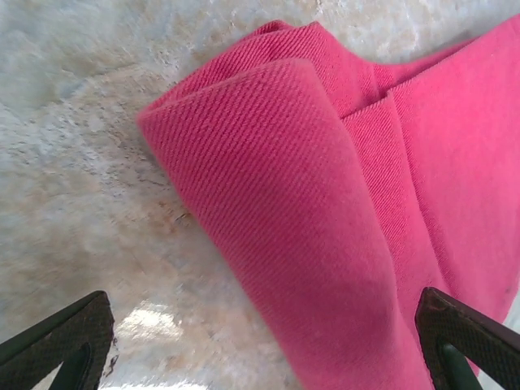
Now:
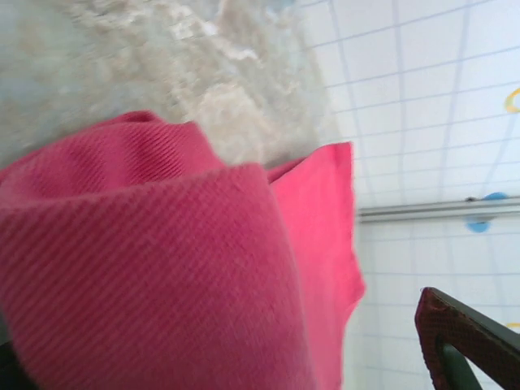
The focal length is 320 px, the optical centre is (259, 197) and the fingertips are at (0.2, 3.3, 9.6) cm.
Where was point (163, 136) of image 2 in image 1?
[289, 41]
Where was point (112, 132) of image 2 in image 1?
[247, 45]
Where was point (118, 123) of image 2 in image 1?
[253, 37]
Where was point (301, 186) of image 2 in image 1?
[471, 71]
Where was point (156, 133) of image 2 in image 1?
[282, 39]
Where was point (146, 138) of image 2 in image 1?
[275, 45]
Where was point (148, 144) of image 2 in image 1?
[277, 50]
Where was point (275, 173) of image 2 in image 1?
[433, 58]
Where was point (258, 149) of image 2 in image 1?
[414, 32]
